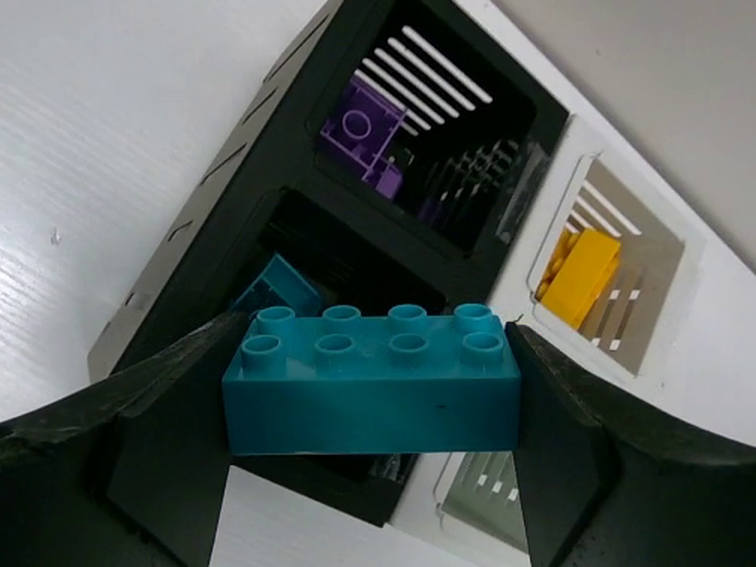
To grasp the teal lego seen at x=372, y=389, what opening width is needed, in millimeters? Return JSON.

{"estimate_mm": 32}

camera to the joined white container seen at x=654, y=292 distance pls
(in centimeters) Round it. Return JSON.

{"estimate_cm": 29}

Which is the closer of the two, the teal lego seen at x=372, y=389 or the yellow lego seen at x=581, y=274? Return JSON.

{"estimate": "teal lego"}

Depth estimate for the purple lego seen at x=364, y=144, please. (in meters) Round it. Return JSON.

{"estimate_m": 0.26}

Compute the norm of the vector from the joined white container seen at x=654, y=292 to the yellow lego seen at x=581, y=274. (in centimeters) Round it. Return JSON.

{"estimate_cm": 4}

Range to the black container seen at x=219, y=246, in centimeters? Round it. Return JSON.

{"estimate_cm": 18}

